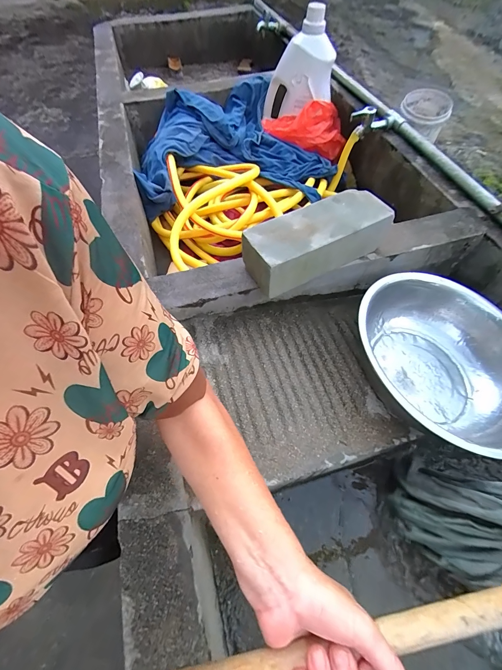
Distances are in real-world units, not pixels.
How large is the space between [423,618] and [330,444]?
21.2cm

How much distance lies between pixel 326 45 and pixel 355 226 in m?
0.74

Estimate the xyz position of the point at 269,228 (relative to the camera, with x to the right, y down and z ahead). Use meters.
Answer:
(0.031, -0.177, 0.487)

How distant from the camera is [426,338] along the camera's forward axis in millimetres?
587

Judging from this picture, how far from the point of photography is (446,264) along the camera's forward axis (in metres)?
0.65

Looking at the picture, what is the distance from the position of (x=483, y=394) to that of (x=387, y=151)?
0.66 meters

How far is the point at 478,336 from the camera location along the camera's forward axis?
0.56m

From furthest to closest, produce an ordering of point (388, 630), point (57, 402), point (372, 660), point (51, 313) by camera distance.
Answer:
point (388, 630)
point (372, 660)
point (57, 402)
point (51, 313)

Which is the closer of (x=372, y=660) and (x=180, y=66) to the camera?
(x=372, y=660)

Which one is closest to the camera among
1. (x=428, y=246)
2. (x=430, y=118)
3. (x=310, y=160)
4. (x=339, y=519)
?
(x=339, y=519)

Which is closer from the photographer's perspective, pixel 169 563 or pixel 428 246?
pixel 169 563

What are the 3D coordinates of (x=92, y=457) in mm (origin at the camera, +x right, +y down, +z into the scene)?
(-114, 88, 211)

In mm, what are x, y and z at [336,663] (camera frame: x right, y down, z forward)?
(64, 247, 221)

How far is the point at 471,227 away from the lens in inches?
23.62

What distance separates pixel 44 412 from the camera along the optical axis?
0.17 metres

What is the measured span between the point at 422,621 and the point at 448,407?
0.36 meters

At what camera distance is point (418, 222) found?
0.61 m

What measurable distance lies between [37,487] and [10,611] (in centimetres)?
10.6

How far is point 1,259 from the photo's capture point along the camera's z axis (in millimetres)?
126

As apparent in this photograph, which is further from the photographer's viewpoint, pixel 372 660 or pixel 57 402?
pixel 372 660

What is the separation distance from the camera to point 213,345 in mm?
512

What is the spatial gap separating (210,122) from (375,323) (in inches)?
31.71

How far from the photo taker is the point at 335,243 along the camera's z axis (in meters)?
0.47
